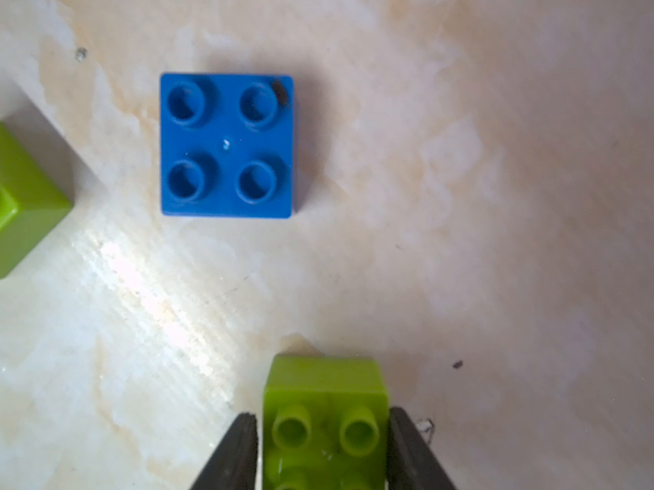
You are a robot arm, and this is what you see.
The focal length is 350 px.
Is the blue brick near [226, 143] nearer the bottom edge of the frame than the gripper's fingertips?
No.

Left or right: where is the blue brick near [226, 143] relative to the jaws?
Left, that's it.

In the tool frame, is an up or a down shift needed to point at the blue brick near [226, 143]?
In the gripper's frame, the vertical direction toward the blue brick near [226, 143] is up.

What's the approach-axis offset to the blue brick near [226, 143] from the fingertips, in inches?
Close to 0.9 in.

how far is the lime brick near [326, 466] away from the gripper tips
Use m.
The fingertips are 0.010 m from the lime brick near [326, 466].

